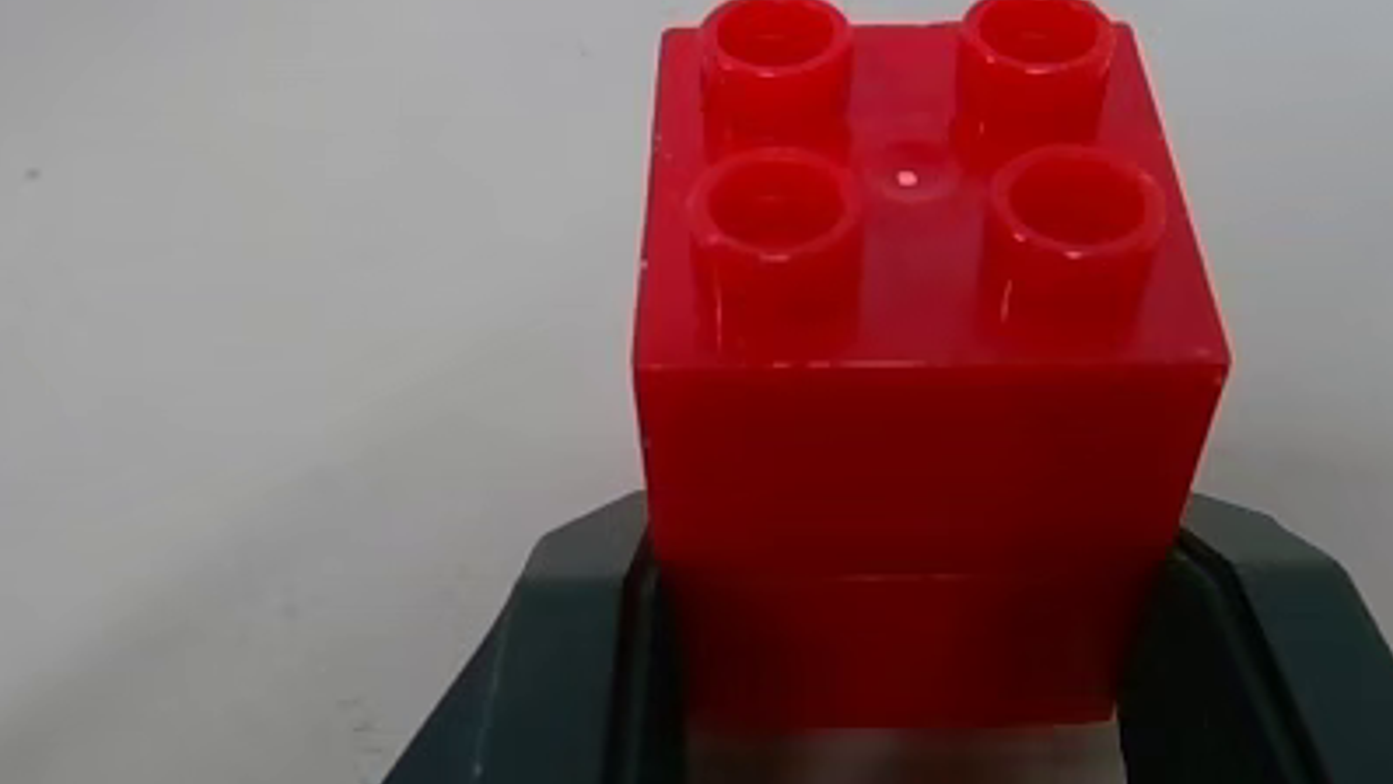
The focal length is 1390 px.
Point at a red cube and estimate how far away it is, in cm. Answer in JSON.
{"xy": [929, 337], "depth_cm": 7.3}
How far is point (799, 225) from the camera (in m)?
0.077
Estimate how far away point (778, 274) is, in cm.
7.1
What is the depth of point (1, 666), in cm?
10.2
